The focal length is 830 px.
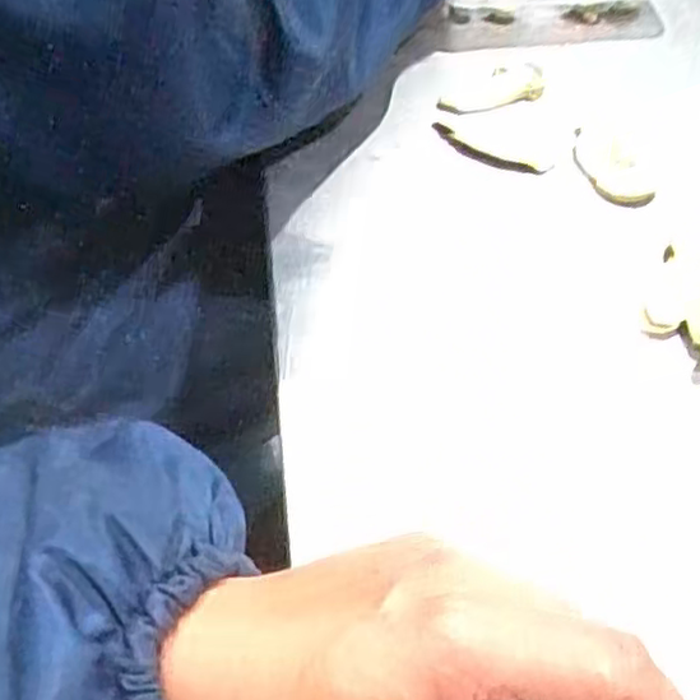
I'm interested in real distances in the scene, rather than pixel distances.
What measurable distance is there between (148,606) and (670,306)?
257 millimetres

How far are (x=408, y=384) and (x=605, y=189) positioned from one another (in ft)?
0.462

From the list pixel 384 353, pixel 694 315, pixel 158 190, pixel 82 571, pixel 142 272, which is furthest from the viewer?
pixel 142 272

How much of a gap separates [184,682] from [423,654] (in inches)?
2.83

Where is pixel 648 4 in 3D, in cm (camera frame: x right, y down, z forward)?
(18.2, -21.1, 50.7)

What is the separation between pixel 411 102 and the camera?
0.452 metres

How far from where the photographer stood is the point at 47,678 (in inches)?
8.71

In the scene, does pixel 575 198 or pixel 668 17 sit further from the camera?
pixel 668 17

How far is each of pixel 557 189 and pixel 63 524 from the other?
0.951 feet

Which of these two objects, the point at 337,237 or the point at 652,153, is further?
the point at 652,153

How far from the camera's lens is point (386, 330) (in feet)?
1.327

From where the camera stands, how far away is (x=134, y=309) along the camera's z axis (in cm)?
51.1

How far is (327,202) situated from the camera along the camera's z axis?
0.400 meters

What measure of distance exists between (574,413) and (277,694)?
0.673 feet

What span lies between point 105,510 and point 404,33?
32.9 centimetres

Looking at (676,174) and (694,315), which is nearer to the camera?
(694,315)

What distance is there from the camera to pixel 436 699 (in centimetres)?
21.6

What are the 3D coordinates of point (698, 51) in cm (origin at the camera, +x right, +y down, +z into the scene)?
(21.0, -18.0, 50.0)

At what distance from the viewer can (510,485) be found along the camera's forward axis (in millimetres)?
387

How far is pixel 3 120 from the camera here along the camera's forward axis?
1.307ft

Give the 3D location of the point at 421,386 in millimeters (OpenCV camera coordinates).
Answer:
(35, 18, 404)

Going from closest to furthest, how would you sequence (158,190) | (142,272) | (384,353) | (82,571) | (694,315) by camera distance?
(82,571)
(694,315)
(384,353)
(158,190)
(142,272)

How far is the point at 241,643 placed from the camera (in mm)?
241
